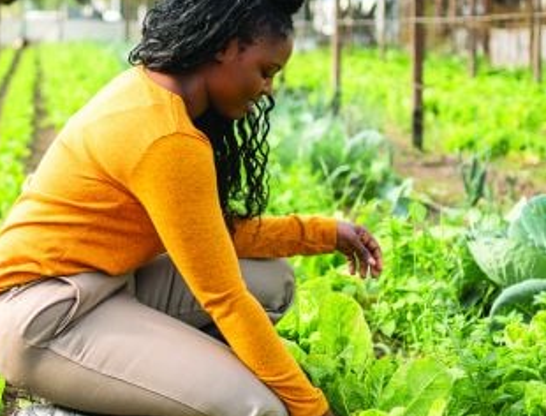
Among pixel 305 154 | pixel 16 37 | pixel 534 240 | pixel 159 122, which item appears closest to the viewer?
pixel 159 122

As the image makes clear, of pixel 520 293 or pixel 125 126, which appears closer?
pixel 125 126

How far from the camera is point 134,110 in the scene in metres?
2.62

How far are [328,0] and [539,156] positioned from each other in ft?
99.8

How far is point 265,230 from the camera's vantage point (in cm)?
318

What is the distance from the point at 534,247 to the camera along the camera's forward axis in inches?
148

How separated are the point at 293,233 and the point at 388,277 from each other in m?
0.79

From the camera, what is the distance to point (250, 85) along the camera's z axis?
268 centimetres

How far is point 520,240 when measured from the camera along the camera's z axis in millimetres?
3761

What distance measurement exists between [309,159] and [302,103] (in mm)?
2455

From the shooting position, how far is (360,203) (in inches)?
212

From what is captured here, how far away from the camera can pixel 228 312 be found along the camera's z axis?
8.55 feet

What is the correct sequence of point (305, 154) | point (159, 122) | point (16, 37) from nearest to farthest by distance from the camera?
point (159, 122), point (305, 154), point (16, 37)

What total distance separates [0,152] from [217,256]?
18.3 ft

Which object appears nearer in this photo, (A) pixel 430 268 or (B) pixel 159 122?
(B) pixel 159 122

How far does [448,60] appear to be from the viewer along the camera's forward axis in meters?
18.4

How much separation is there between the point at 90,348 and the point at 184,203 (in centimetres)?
45

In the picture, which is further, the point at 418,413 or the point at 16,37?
the point at 16,37

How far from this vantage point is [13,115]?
429 inches

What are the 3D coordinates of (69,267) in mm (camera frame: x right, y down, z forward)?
(-481, 140, 2772)

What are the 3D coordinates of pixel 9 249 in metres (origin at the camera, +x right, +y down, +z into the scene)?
(-0.64, 0.10, 2.82)

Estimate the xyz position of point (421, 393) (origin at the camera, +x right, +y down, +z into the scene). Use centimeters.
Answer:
(33, 42, 271)

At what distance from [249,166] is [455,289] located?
1016 mm
